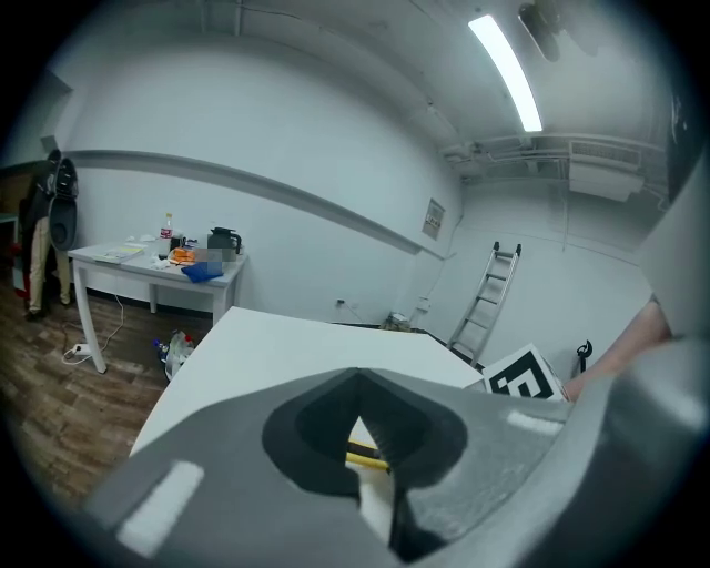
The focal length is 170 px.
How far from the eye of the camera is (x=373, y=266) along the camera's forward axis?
81.21 inches

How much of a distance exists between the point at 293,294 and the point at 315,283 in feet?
0.874

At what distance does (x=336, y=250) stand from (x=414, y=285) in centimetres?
136.9

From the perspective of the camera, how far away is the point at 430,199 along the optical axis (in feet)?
6.936

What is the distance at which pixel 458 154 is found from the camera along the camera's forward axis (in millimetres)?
1891

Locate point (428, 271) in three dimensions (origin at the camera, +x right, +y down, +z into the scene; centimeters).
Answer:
(115.3, -20.7, 254.9)

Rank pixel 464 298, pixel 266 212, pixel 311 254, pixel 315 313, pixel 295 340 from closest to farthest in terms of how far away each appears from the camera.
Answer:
pixel 295 340 → pixel 266 212 → pixel 311 254 → pixel 315 313 → pixel 464 298

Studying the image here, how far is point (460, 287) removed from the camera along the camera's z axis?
2349 mm

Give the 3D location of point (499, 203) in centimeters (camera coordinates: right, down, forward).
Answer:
(220.8, -124.8, 196.7)

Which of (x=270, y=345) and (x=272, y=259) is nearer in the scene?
(x=270, y=345)

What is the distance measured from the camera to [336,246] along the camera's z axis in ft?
5.807

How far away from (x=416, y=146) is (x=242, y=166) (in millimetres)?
2051

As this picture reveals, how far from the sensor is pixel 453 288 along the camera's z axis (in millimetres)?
2449

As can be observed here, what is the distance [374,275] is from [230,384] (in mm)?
1968

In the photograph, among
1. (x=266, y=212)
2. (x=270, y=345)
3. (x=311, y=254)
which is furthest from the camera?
(x=311, y=254)

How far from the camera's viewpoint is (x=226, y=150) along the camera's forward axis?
38.20 inches

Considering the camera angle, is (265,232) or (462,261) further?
(462,261)

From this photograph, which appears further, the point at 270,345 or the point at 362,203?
the point at 362,203

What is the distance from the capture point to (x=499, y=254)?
1914mm

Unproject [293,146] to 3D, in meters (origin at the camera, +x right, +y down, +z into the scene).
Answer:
(-0.573, -1.248, 1.214)

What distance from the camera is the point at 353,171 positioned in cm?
153.2

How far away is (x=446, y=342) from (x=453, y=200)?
229.3cm

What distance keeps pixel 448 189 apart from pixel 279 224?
98.65 inches
